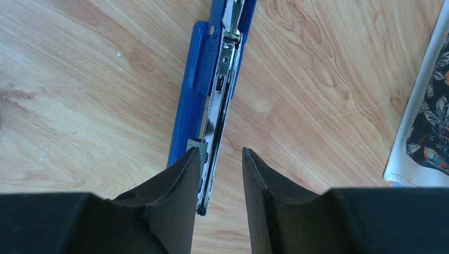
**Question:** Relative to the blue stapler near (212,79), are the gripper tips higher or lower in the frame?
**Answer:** Lower

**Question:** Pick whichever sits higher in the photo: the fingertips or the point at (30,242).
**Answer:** The fingertips

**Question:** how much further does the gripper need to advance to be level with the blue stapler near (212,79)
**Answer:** 36 millimetres

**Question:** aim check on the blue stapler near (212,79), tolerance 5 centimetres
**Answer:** Yes

